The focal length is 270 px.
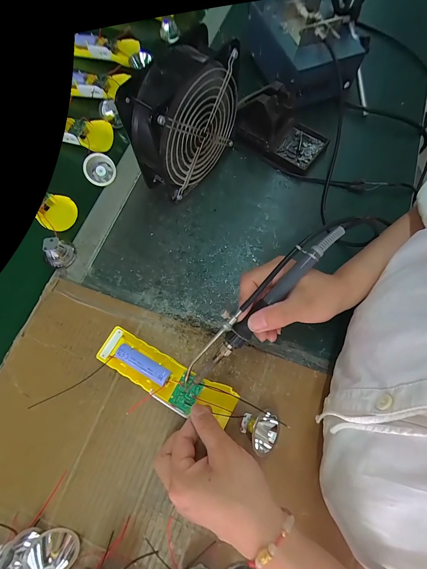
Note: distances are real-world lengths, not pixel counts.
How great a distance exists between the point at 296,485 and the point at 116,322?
0.862 feet

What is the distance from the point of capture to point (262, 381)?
31.0 centimetres

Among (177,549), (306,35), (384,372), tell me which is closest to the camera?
(384,372)

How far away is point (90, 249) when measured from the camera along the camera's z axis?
36.0 cm

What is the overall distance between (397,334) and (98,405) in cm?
30.0

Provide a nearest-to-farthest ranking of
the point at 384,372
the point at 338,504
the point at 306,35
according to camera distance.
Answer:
the point at 384,372
the point at 338,504
the point at 306,35

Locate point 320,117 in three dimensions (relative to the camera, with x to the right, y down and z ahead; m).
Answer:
(0.167, -0.262, 0.423)

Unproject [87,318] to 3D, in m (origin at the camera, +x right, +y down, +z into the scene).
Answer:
(-0.153, 0.042, 0.329)

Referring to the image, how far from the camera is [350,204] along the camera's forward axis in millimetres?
407

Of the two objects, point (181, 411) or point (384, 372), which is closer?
point (384, 372)

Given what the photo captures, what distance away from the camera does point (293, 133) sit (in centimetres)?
39.8

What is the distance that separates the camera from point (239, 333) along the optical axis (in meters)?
0.25

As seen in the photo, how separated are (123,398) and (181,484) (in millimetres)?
123

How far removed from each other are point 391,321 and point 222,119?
28.7 cm

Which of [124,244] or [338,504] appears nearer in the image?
[338,504]

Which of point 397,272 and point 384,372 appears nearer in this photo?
point 384,372

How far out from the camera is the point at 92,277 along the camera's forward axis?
1.149ft

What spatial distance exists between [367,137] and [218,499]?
530 mm

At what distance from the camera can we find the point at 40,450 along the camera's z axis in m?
0.29

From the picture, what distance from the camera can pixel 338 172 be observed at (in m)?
0.57

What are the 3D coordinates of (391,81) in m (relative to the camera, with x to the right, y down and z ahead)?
(0.281, -0.321, 0.428)

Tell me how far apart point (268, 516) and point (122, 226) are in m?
0.34

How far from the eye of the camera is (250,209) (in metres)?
0.39
